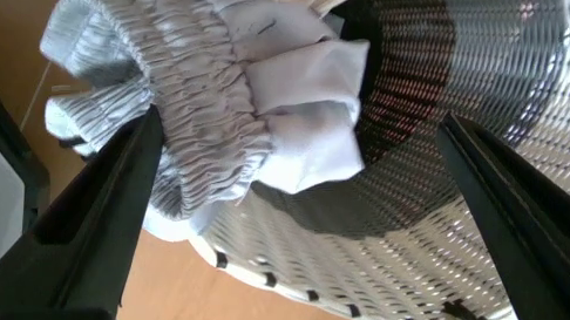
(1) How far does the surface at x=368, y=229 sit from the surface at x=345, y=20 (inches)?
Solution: 15.0in
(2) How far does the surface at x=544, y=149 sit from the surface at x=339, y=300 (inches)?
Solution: 14.1in
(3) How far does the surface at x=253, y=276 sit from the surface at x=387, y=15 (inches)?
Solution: 22.3in
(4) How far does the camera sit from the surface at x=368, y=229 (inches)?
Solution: 17.6in
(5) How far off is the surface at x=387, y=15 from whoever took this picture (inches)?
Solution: 25.7in
